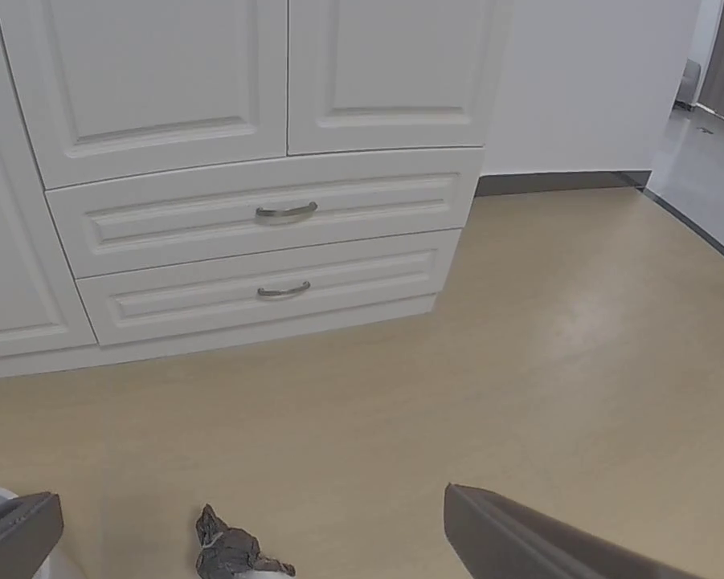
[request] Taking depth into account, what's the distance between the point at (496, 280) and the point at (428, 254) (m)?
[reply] Around 0.408 meters.
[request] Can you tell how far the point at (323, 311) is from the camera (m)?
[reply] Around 0.930 meters.
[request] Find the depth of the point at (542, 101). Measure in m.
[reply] Around 1.491 meters.
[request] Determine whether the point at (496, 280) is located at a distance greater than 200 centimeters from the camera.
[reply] No.
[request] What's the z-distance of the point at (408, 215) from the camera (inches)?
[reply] Around 33.3 inches.
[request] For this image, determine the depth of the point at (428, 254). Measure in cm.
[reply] Around 94.1 centimeters.
